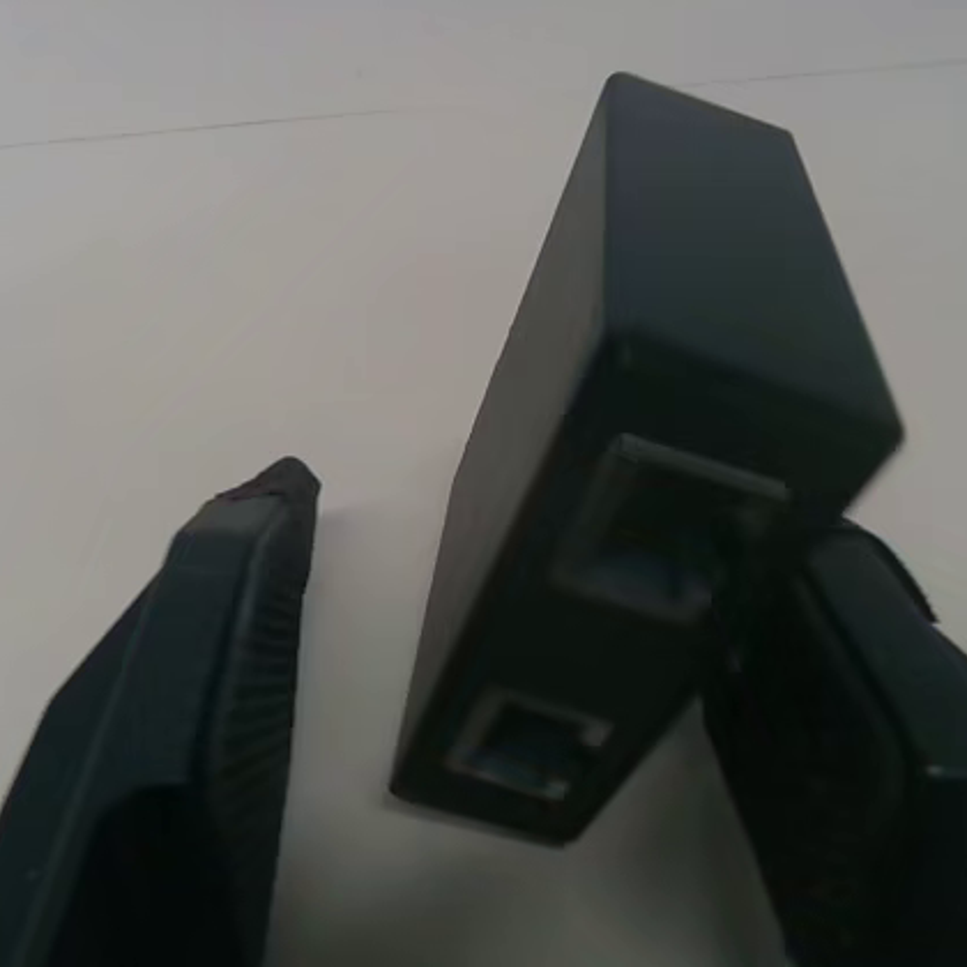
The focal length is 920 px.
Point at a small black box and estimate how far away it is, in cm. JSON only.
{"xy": [684, 408], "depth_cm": 5.9}
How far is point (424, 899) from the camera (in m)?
0.08
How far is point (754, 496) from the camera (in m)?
0.06
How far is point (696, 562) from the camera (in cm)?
6.4
